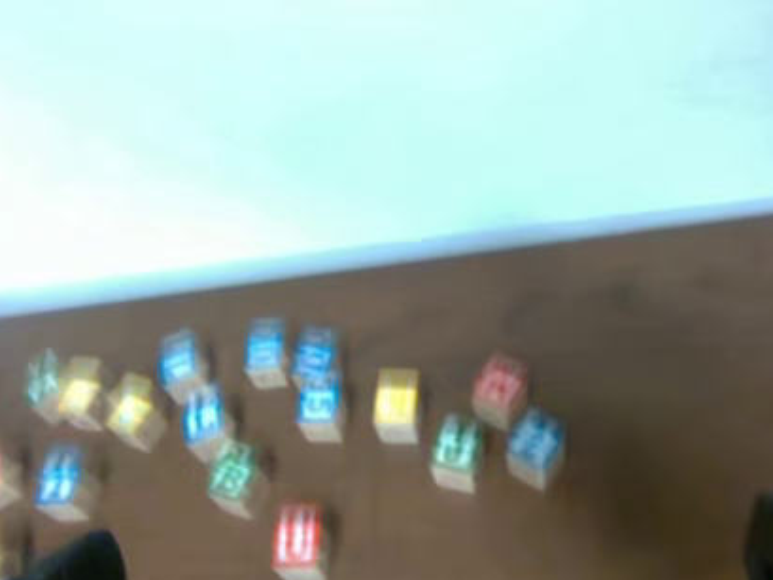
Operator: Quick one: tapping the block located at x=537, y=437 to move it nearer the yellow cube located at x=397, y=405. right or left side, as seen in the image?
Robot: Right
Operator: If a scanner swept across the photo starting from its right edge, which would it reach first, the yellow cube located at x=397, y=405 or the block located at x=537, y=437?
Robot: The block
